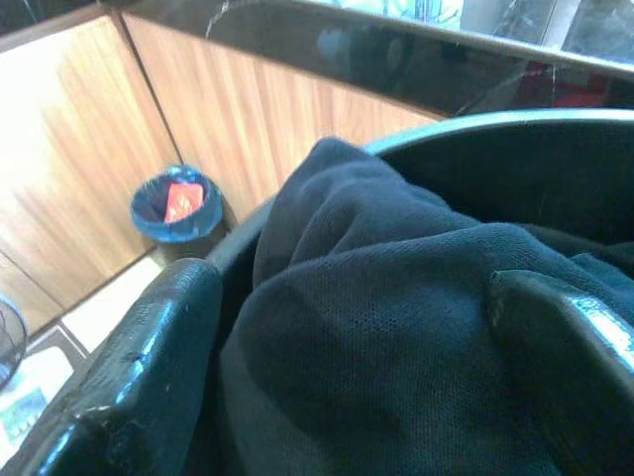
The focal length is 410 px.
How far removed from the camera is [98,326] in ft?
3.464

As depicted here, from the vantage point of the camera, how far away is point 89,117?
883 mm

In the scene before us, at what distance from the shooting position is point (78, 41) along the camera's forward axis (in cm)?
80.8

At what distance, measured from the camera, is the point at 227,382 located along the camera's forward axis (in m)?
0.104

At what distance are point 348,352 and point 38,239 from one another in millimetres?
1093

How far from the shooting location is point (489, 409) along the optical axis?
8.5 cm

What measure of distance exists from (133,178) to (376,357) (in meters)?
1.078

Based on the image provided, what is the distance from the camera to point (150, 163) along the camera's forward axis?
1031 mm

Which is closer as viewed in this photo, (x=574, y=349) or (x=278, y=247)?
(x=574, y=349)

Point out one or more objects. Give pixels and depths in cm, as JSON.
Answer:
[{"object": "wooden cabinet fronts", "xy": [90, 169], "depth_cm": 93.5}, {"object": "small blue bin", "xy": [176, 203], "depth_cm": 103.7}]

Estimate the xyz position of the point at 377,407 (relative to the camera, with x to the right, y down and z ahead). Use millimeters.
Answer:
(13, 38, 90)

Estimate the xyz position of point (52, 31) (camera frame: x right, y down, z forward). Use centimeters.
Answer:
(-54.1, -42.3, 78.1)

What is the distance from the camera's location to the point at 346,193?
0.122m

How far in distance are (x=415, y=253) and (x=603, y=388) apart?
0.152ft

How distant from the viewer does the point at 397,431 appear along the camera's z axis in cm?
8.9

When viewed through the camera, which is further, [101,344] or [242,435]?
[242,435]

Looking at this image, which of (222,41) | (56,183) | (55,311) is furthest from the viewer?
(55,311)

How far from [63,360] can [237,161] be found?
0.698 meters
